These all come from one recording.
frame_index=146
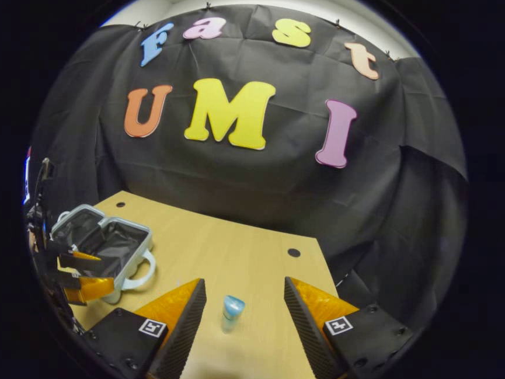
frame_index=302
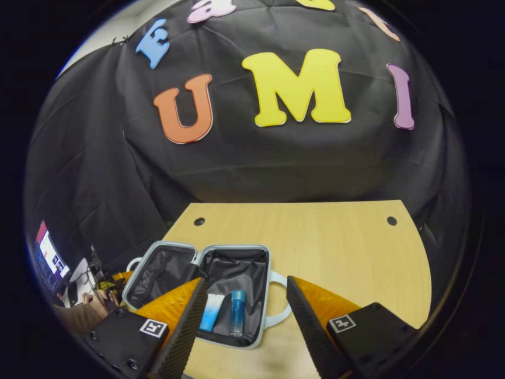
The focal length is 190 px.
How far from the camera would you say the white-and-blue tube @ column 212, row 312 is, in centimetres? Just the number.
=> 37.7
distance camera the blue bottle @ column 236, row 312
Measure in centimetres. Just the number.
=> 36.0
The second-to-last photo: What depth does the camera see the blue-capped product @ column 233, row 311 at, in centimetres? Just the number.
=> 24.5
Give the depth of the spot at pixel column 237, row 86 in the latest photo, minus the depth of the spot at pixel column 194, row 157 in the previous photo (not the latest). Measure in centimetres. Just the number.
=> -14.8
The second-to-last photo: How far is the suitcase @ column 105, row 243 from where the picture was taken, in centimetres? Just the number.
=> 45.0
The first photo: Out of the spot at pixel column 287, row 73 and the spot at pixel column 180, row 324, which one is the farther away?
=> spot at pixel column 287, row 73
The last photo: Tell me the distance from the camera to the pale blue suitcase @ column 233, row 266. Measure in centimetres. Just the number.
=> 51.4
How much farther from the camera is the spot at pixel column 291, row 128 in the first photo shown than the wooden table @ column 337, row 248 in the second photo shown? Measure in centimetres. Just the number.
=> 16.7
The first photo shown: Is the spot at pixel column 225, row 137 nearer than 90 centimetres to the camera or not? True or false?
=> True.
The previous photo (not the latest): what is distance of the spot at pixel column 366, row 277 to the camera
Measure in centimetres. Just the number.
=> 80.0
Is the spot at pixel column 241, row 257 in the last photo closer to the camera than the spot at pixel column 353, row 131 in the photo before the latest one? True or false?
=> True.
